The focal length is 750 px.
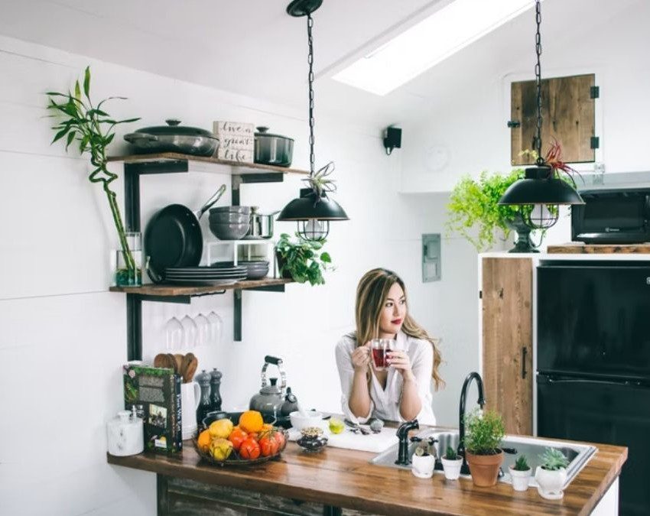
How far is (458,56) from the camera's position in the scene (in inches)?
169

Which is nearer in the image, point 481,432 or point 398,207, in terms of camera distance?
point 481,432

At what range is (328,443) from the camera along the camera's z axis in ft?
9.91

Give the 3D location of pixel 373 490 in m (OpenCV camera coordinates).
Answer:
(0.16, 0.77, 2.49)

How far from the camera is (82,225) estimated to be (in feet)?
9.31

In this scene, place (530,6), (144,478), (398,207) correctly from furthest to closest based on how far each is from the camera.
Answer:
(398,207)
(530,6)
(144,478)

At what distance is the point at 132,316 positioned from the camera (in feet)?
10.00

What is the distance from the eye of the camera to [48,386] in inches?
106

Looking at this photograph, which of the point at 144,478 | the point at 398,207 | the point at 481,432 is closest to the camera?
the point at 481,432

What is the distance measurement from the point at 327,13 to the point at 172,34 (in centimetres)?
70

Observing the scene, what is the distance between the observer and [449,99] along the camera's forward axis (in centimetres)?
487

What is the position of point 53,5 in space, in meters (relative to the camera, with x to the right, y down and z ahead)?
(-0.91, -0.85, 2.52)

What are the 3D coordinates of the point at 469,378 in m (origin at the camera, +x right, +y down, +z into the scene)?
(0.50, 0.42, 2.59)

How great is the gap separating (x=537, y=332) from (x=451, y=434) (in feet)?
4.25

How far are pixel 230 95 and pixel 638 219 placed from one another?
7.34 ft

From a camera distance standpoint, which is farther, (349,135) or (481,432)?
(349,135)

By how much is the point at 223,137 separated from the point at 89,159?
572 millimetres

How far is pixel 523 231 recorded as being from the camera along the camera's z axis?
4.36 meters

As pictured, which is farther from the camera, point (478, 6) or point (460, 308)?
point (460, 308)

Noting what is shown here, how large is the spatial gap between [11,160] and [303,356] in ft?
6.95

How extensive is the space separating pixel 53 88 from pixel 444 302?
3.82m

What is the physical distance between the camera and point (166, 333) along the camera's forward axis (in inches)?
127

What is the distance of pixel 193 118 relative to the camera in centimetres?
337
